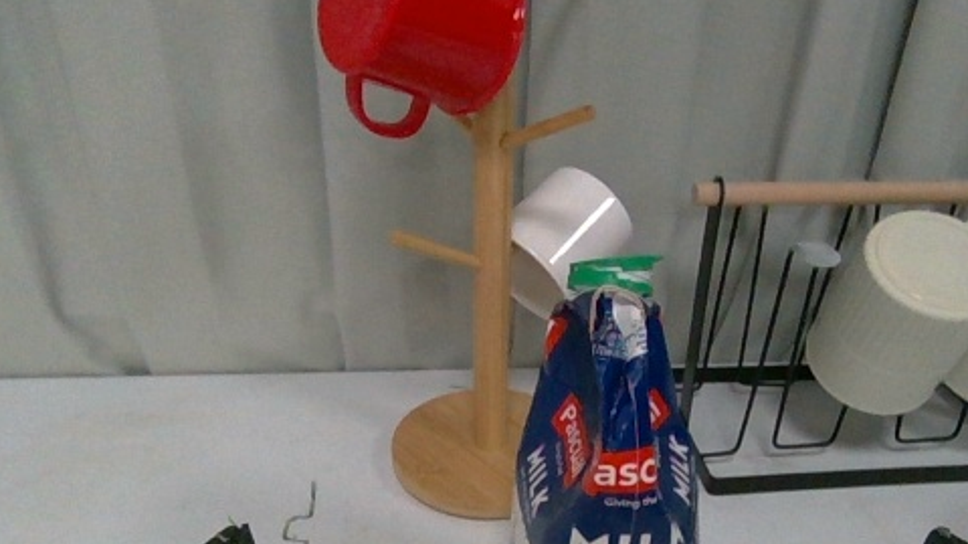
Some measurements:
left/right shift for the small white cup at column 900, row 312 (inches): right: 7.7
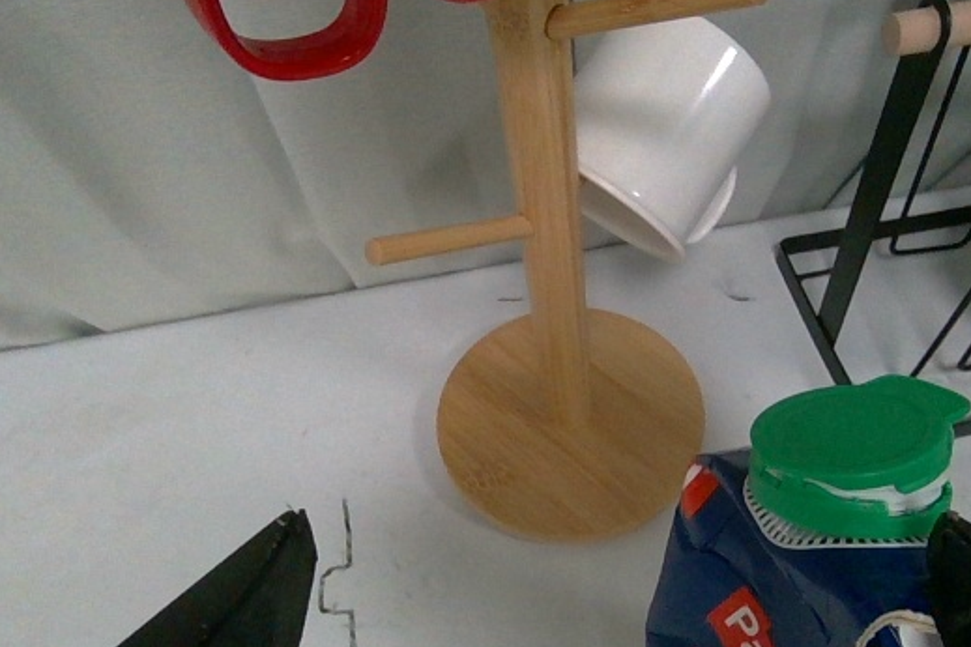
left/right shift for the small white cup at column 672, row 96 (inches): right: 1.4
